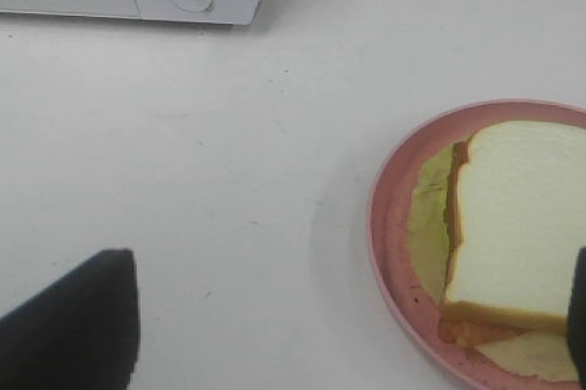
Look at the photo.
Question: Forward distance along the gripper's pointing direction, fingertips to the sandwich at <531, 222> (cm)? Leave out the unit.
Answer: 21.9

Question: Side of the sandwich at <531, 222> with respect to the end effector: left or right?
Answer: right

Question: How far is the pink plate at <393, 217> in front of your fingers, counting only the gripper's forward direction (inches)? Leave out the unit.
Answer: 10.4

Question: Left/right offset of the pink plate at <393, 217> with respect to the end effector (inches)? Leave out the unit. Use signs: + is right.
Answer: +1.2

